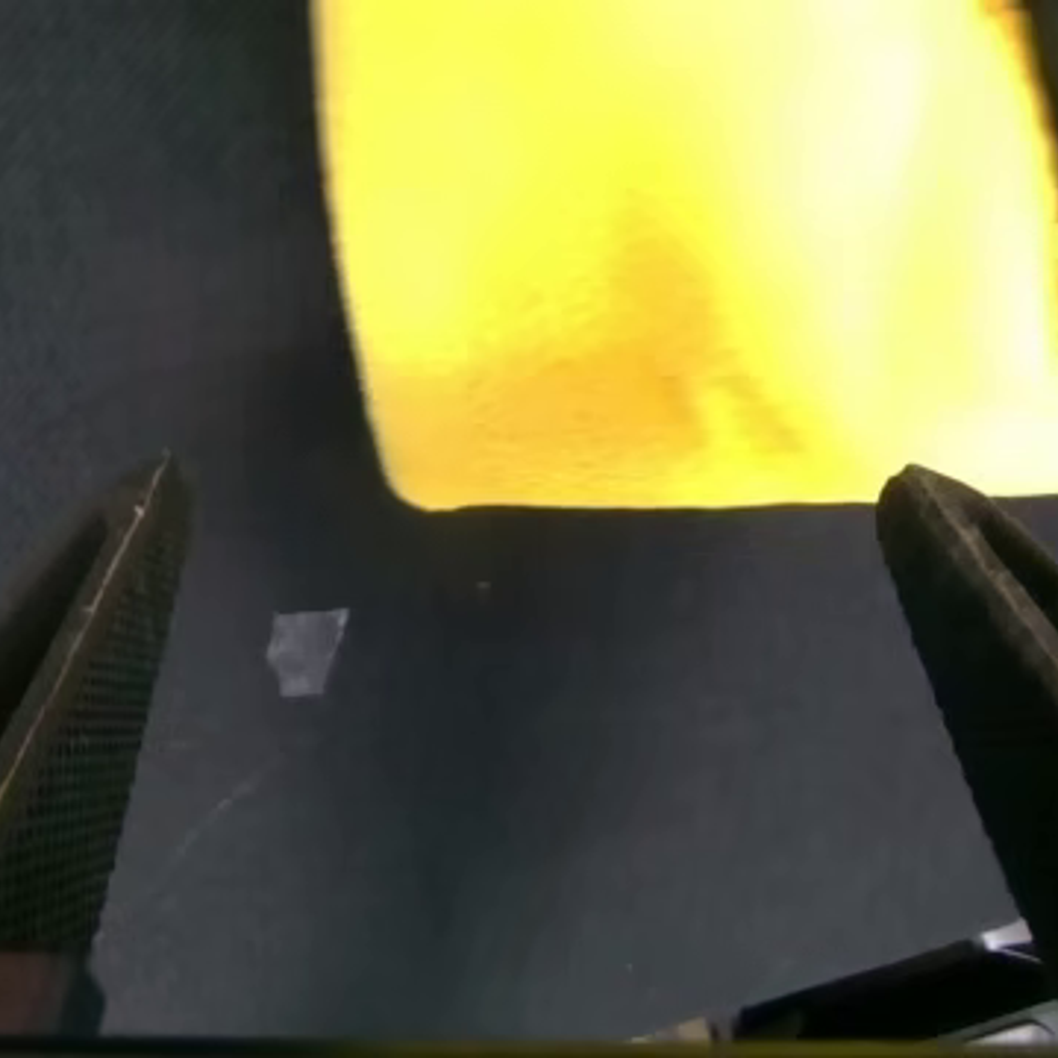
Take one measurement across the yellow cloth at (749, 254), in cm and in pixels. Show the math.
Actual size ~ 12.8 cm
Edges: (339, 254), (1056, 254)
Size in pixels = 1056 - 339 = 717 px
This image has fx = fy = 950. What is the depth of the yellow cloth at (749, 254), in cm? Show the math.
Distance from the camera = focal length * actual size / size in pixels = 950 * 12.8 / 717 = 17.0 cm
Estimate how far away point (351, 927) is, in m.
0.297
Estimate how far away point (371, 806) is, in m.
0.274
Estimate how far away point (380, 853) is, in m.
0.285
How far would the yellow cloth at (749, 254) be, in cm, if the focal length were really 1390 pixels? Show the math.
Distance from the camera = focal length * actual size / size in pixels = 1390 * 12.8 / 717 = 24.8 cm
